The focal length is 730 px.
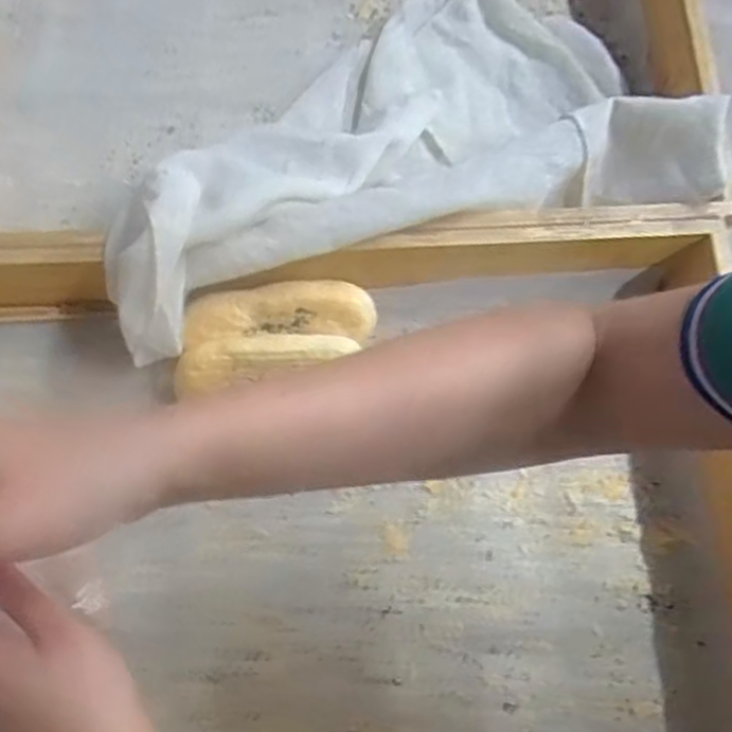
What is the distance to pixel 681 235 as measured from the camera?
23.07 inches

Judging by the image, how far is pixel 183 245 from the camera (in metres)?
0.511

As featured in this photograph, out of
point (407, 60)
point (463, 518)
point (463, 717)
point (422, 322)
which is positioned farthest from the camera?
point (407, 60)

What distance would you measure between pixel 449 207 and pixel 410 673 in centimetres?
33.7

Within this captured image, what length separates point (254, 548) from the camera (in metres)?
0.540

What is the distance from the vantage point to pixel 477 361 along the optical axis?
1.081 ft

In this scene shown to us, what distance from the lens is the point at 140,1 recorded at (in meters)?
0.779

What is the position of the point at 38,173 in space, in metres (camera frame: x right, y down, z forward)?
(-0.298, -0.171, 0.675)

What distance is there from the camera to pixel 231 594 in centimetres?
52.5

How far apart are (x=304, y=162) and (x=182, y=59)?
0.653 feet

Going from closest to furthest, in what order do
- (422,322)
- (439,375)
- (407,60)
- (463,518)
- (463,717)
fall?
(439,375), (463,717), (463,518), (422,322), (407,60)

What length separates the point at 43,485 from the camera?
250 millimetres

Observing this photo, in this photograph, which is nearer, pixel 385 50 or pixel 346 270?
pixel 346 270

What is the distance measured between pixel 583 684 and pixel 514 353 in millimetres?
317

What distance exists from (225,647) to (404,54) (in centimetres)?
53.2

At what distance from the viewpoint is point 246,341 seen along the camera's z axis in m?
0.552

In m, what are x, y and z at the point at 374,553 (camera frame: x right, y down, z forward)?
(0.006, 0.143, 0.545)

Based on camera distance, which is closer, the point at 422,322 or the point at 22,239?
the point at 22,239

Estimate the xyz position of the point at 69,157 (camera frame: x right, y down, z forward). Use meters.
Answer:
(-0.272, -0.186, 0.685)

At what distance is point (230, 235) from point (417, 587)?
11.40 inches

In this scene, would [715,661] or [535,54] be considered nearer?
[715,661]

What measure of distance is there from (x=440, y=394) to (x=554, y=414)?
2.32 inches

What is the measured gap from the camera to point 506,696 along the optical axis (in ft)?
1.679
